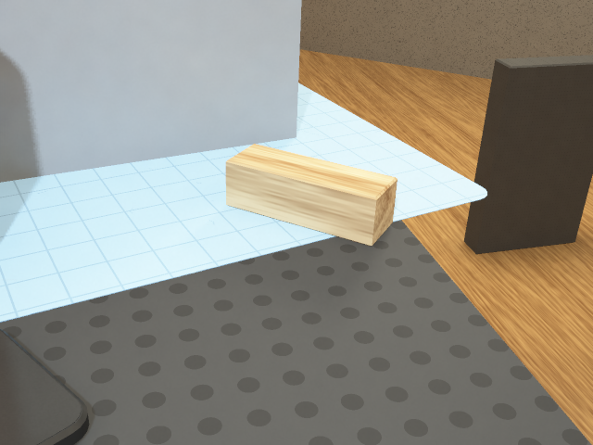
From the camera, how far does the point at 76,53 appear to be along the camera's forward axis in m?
0.392

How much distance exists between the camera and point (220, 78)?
43.8 centimetres

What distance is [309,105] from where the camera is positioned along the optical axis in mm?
543

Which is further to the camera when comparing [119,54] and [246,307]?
[119,54]

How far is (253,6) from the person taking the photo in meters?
0.427

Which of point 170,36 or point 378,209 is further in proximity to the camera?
point 170,36

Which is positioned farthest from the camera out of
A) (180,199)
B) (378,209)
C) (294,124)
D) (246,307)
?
(294,124)

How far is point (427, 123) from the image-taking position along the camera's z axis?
2897 millimetres

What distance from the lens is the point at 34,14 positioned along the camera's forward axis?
0.373m

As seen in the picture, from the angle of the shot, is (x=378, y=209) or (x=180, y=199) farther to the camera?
(x=180, y=199)

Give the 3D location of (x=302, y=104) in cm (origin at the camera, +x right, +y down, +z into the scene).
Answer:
(0.5, -9.2, 54.5)

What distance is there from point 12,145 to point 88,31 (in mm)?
77

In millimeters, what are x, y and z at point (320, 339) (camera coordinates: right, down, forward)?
(10, 48, 288)

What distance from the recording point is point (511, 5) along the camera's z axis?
10.843ft

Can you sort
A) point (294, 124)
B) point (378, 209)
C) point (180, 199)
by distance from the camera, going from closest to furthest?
point (378, 209), point (180, 199), point (294, 124)

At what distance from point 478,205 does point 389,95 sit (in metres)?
1.380

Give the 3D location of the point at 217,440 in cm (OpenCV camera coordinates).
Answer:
(-2.7, 7.4, 23.8)

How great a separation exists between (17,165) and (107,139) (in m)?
0.053

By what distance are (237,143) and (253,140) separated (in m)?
0.011

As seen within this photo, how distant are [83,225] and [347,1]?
3.488 metres

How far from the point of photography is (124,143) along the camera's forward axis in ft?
1.405

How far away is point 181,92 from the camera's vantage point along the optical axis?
430 mm

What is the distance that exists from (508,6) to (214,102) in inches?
125.98
